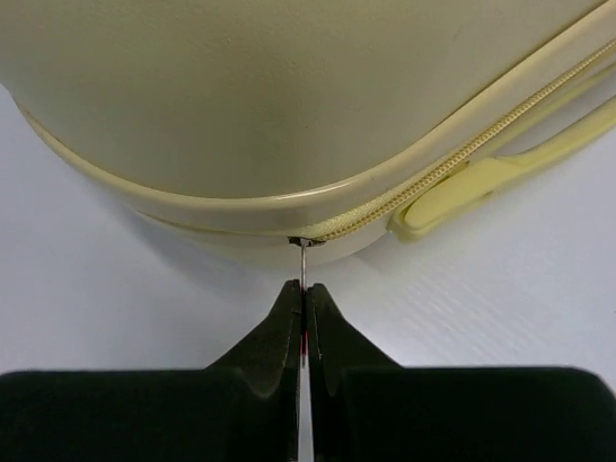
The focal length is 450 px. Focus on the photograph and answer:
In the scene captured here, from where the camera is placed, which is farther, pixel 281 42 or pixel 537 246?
pixel 537 246

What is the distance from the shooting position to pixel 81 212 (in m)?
0.27

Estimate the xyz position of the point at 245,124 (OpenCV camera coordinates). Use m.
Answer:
(-0.015, -0.025, 0.103)

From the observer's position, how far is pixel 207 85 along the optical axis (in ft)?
0.31

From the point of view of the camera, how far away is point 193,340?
0.24m

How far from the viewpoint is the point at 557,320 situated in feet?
0.78

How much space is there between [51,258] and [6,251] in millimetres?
29

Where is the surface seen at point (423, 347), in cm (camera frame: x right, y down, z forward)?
(6.2, 6.2, 23.5)

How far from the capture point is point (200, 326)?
0.805 ft

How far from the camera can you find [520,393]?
0.03 metres

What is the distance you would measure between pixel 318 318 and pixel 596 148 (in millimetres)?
252

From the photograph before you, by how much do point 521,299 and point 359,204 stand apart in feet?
0.50

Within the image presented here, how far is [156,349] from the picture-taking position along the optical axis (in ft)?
0.80

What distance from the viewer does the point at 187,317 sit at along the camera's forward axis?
24.7 cm

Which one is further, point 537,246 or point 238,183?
point 537,246

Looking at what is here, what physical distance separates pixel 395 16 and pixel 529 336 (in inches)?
7.98

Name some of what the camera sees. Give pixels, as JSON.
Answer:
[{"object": "cream side handle", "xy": [496, 172]}, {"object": "zipper", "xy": [474, 143]}]

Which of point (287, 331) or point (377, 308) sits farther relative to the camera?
point (377, 308)
